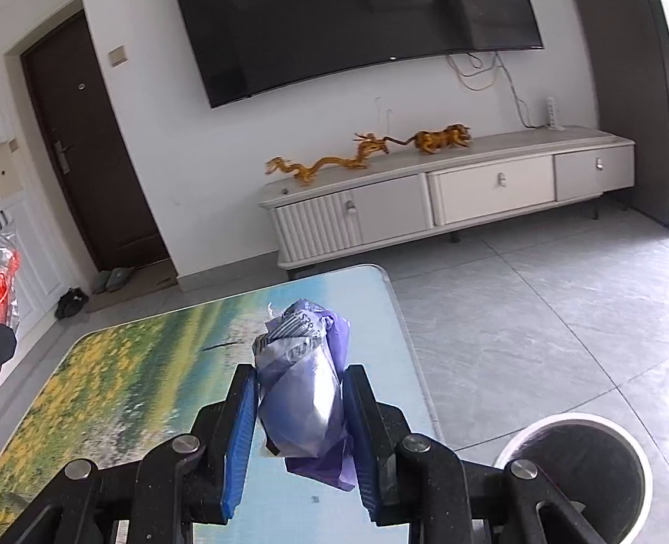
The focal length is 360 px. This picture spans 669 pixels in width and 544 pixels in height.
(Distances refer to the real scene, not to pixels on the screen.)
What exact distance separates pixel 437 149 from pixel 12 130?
2.693 meters

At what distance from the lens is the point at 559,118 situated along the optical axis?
150.3 cm

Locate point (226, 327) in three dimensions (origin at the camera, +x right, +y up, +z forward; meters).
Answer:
(-0.152, -0.077, 0.491)

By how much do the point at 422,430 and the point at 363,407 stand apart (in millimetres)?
212

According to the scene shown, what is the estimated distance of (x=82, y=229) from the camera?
2.214m

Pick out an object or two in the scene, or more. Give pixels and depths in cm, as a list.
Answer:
- worktop [165, 381]: 40.7 cm
- round bin [582, 469]: 41.2 cm

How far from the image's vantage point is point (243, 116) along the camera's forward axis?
55.94 inches

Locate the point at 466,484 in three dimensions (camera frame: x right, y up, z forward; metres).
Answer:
(0.031, -0.047, 0.068)

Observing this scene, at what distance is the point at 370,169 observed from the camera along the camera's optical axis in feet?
4.443

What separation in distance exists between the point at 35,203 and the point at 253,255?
1733mm

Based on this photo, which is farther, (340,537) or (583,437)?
(583,437)

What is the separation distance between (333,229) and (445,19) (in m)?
1.068

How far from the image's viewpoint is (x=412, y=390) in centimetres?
31.7

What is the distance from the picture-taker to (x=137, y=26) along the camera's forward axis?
1.196 meters

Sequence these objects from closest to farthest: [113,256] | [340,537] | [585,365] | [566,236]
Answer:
[340,537]
[585,365]
[566,236]
[113,256]

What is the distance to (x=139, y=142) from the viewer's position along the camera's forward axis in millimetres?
1454

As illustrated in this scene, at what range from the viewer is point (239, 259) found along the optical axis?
5.692 ft

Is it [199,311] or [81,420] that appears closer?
[81,420]
